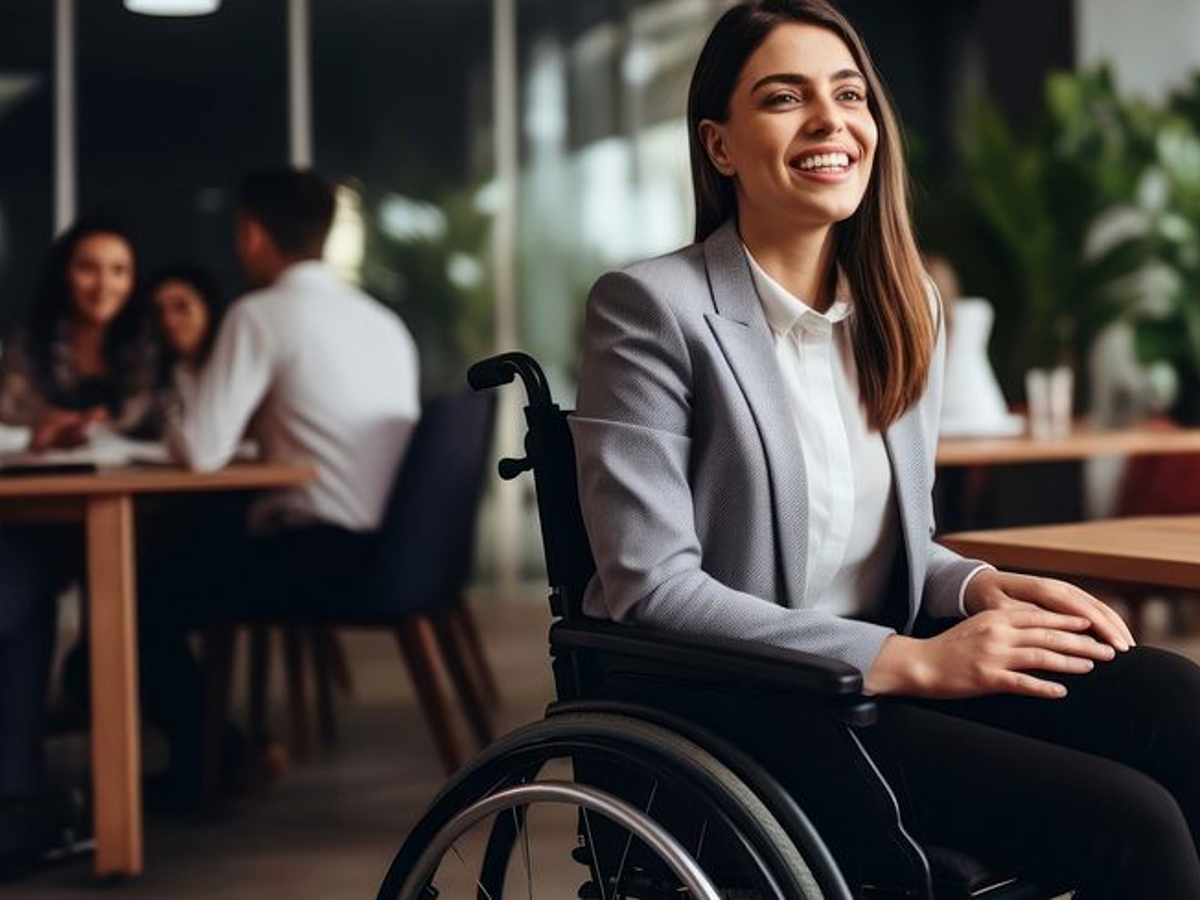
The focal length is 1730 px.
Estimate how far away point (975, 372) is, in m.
4.520
